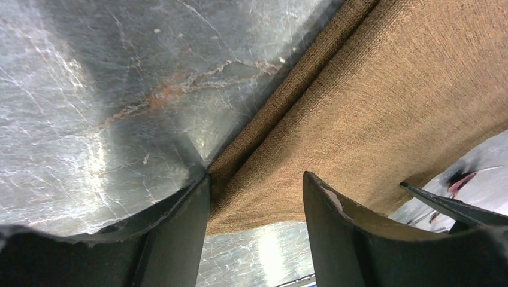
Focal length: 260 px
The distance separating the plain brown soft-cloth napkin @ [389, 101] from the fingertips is 9.1 cm.
